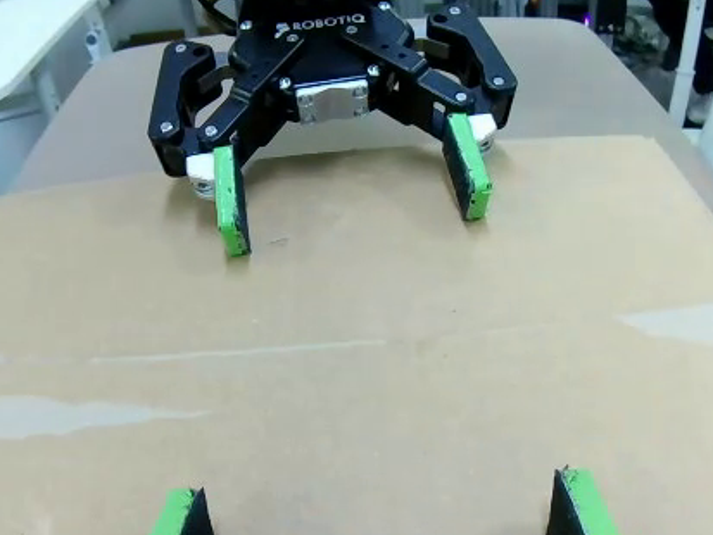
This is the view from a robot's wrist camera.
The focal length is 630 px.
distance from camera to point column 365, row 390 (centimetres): 16.9
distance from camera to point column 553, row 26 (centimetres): 68.0
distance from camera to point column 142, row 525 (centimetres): 13.8
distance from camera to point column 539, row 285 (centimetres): 19.9
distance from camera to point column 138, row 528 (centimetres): 13.7
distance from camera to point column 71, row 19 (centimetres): 85.6
